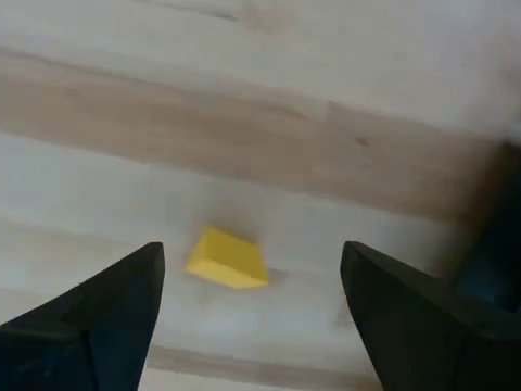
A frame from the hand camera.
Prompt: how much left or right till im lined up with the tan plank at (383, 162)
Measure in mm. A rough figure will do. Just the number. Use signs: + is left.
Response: -69

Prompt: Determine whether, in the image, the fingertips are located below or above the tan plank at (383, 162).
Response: below

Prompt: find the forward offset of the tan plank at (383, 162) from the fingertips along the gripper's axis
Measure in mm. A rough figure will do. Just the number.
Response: 71

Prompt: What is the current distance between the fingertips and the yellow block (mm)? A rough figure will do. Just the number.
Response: 64

